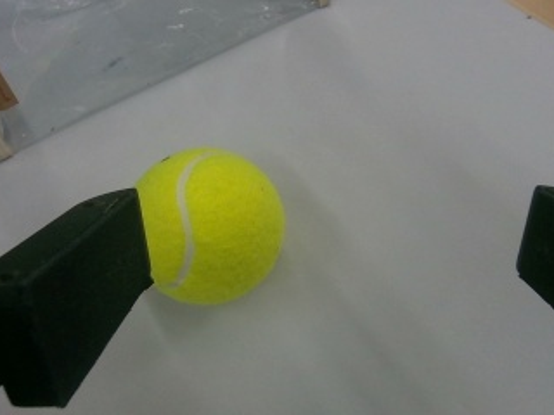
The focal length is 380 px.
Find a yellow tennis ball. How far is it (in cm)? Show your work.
Location: (210, 201)
Endpoints: (202, 149), (227, 299)
Size in pixels = √((227 − 202)² + (299 − 149)²) = 152 px
Actual size ≈ 6.1 cm
Depth = focal length × actual size ÷ size in pixels = 380 × 6.1 ÷ 152 = 15.2 cm
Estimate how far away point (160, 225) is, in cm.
13.8
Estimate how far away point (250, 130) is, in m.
0.23
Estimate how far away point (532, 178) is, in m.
0.21
